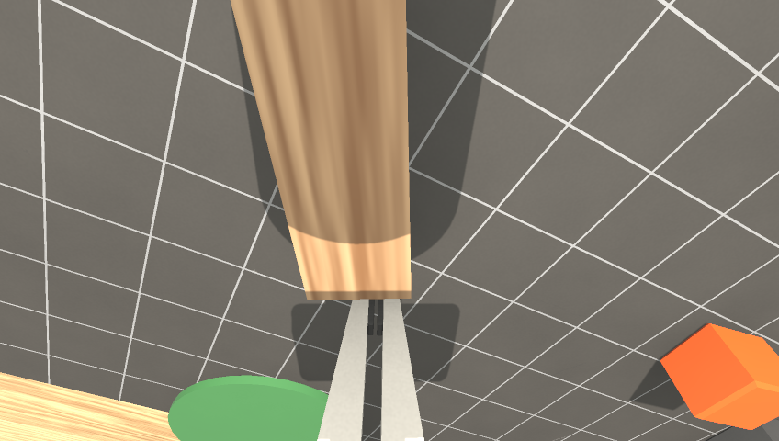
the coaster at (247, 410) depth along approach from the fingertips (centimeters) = 0.8
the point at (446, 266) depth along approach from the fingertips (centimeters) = 1.0
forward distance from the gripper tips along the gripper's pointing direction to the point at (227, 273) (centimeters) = 1.2
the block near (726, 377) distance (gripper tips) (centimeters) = 12.7
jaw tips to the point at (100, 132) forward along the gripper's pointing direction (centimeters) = 1.2
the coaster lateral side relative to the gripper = left
